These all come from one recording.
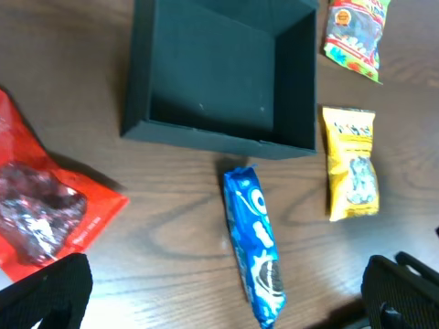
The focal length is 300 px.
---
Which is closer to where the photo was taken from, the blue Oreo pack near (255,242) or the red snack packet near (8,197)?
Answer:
The red snack packet is the nearer one.
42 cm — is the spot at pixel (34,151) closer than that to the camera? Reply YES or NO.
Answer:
YES
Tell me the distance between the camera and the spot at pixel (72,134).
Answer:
It's 28.4 cm away.
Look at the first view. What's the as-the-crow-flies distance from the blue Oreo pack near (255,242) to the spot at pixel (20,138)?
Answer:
It comes to 24.6 cm.
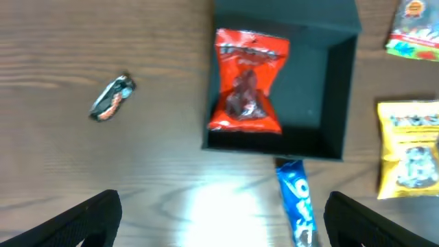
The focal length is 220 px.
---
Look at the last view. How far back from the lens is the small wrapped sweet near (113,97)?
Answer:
The camera is 33.9 cm from the small wrapped sweet near (113,97).
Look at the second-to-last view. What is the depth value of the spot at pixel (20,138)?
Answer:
About 23.7 cm.
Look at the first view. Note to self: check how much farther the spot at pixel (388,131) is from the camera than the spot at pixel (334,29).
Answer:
8.8 cm.
